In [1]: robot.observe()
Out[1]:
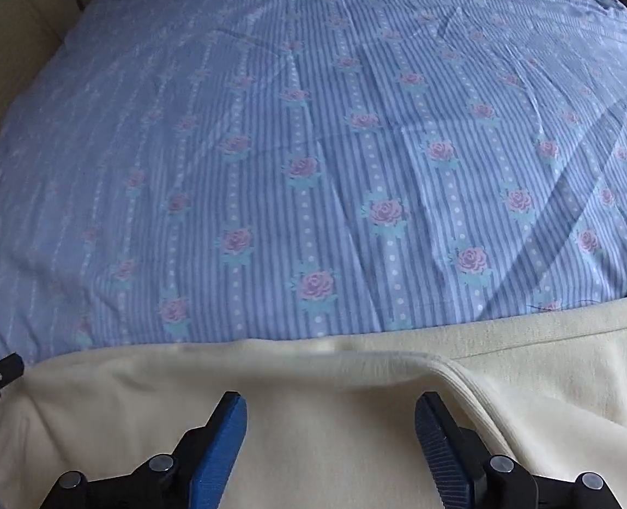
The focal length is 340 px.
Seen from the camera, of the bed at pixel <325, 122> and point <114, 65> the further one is point <114, 65>.
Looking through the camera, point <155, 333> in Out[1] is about 214 mm away.
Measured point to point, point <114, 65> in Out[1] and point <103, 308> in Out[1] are 421 mm apart.
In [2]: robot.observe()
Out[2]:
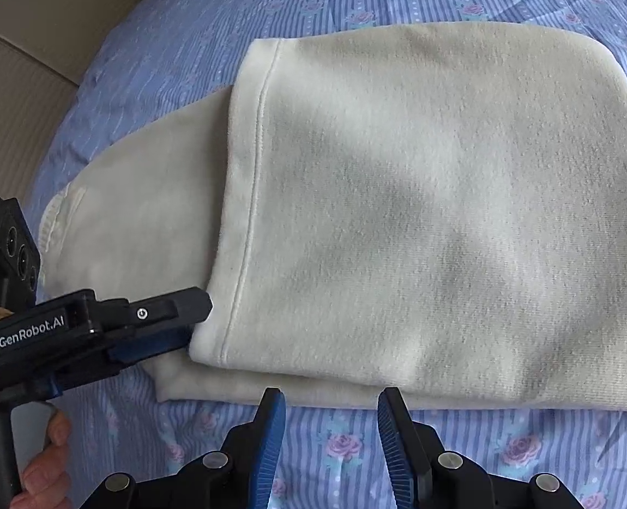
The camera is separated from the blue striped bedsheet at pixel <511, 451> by 128 mm.
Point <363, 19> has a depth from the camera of 251 mm.
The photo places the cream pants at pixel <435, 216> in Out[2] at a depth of 163 mm.
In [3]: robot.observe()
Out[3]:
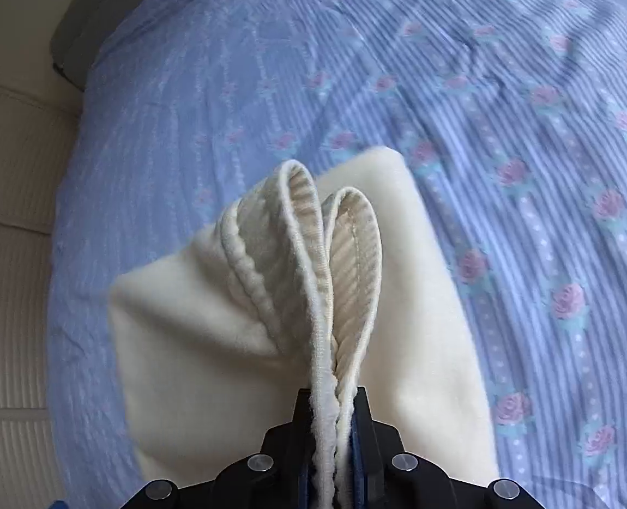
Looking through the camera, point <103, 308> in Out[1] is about 231 mm away.
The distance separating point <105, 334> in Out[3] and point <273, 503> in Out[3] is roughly 503 mm.
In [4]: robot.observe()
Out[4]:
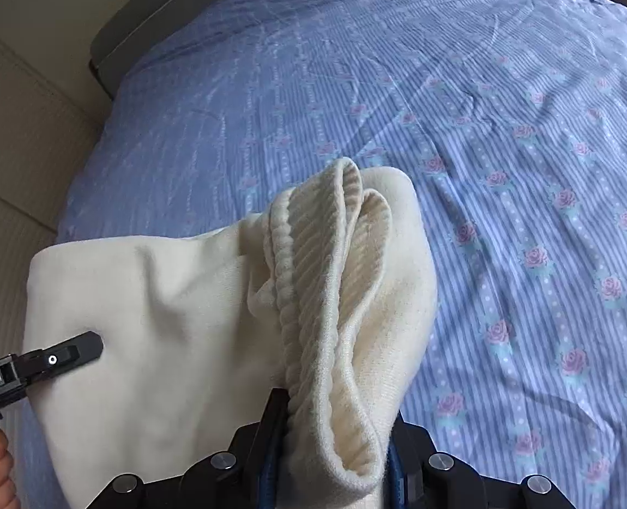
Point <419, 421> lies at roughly 195 mm from the camera.
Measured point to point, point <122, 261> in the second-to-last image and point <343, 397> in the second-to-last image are 453 mm apart.
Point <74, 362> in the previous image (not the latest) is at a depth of 537 mm.
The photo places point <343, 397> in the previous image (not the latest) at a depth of 102 mm.
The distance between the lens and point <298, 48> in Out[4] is 516 mm.
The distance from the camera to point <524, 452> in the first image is 132 mm.
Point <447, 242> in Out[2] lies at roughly 159 mm from the camera.
